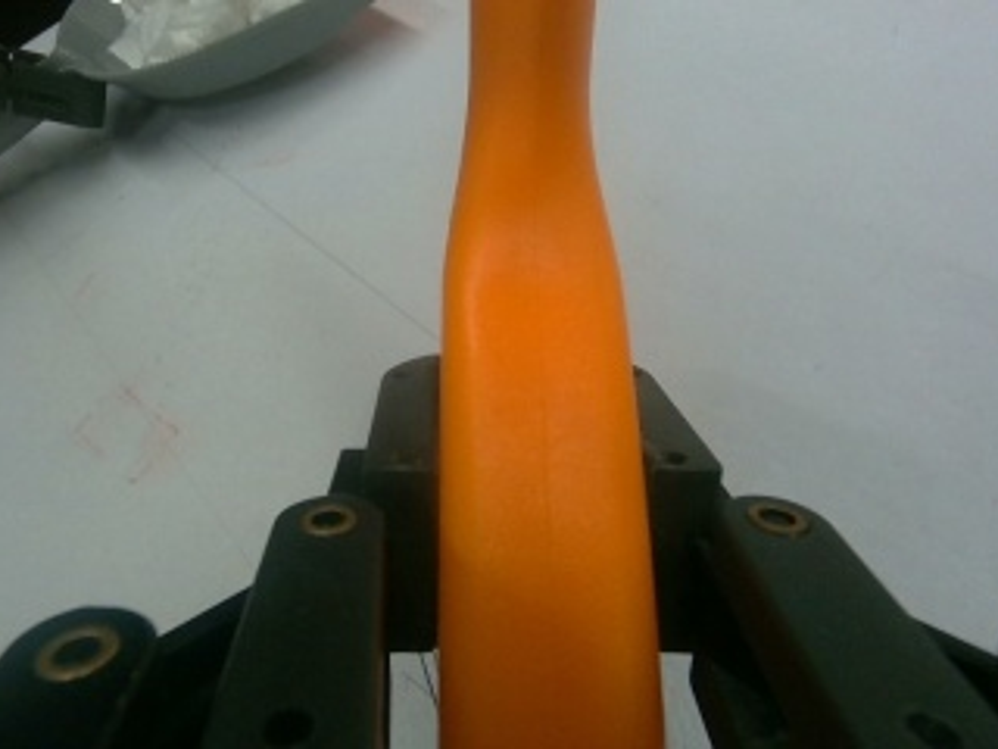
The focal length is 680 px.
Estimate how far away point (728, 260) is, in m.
0.212
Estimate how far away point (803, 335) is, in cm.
19.2
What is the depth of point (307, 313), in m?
0.253
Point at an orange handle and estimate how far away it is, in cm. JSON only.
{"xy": [547, 578], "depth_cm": 6.9}
